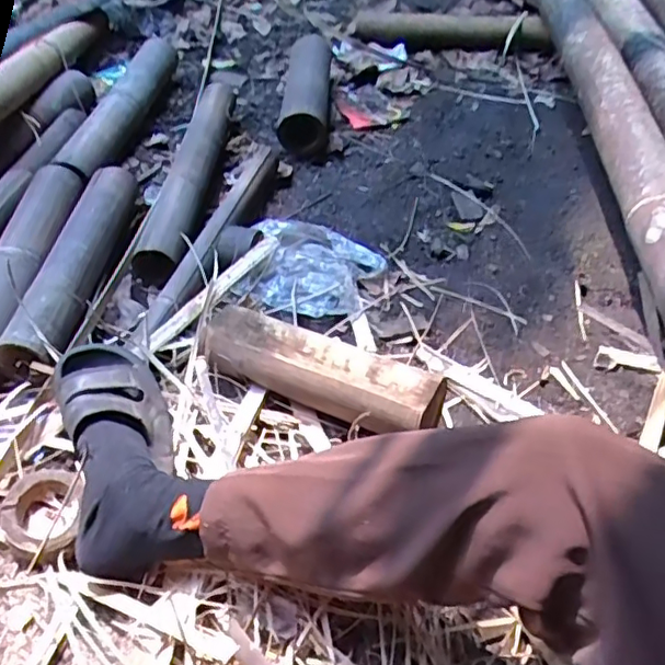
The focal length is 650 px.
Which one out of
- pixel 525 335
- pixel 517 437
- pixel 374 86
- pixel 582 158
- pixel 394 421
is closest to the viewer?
pixel 517 437

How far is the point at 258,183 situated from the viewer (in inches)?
40.62

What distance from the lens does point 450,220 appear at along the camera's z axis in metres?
1.032

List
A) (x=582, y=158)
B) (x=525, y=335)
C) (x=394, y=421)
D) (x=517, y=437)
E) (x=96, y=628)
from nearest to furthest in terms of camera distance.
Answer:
1. (x=517, y=437)
2. (x=96, y=628)
3. (x=394, y=421)
4. (x=525, y=335)
5. (x=582, y=158)

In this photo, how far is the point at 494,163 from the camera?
1.123 m

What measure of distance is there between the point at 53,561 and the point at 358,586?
1.068 feet

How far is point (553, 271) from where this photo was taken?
37.13 inches

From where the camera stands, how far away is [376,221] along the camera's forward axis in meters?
1.039

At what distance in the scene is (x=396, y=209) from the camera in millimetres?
1058

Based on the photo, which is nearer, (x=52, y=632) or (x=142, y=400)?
(x=52, y=632)

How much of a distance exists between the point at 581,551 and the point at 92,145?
956 mm

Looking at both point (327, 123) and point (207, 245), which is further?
point (327, 123)

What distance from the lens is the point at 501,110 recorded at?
4.109 feet

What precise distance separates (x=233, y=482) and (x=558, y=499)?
0.273 m

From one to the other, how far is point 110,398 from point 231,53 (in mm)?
1026

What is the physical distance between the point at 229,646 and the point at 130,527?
0.138 m

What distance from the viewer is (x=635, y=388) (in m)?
0.791

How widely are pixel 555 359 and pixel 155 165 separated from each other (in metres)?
0.742

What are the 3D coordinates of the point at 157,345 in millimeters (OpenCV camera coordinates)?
(-210, 16, 777)

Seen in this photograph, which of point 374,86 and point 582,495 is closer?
point 582,495

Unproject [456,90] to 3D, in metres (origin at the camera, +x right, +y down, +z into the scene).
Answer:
(0.254, -0.497, 1.342)

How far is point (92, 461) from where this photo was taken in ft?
2.041

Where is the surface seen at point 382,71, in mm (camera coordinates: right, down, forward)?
(108, -558, 1397)
